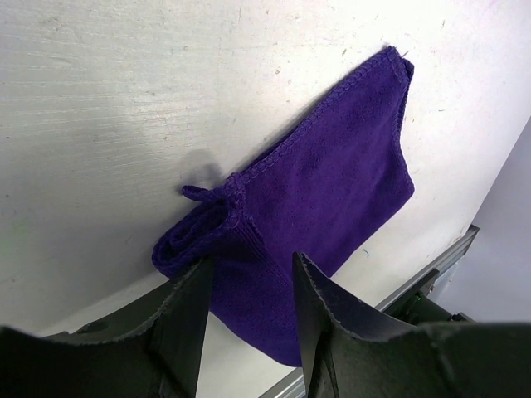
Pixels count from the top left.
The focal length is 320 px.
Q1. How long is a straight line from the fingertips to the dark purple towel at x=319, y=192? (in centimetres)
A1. 6.7

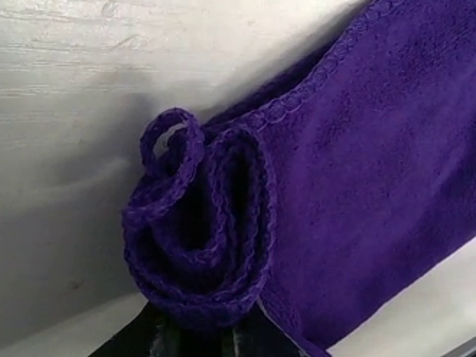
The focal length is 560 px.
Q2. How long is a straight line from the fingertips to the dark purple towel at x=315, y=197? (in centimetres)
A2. 4.1

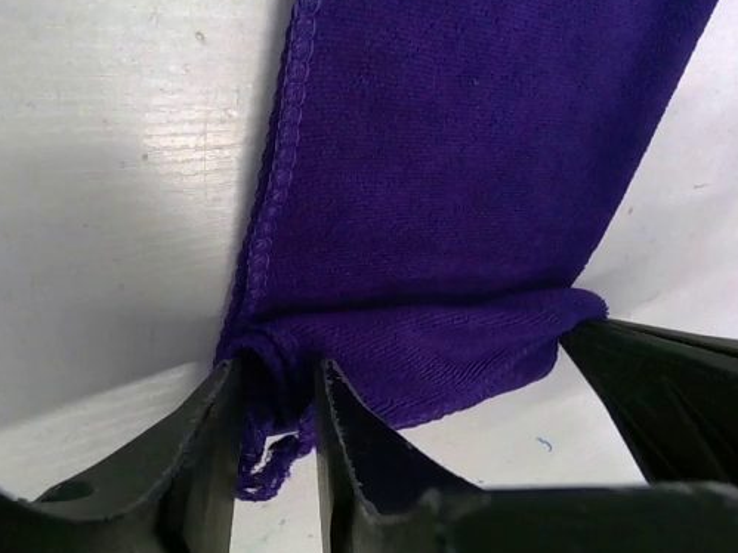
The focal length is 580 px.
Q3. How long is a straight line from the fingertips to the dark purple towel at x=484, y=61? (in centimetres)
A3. 9.6

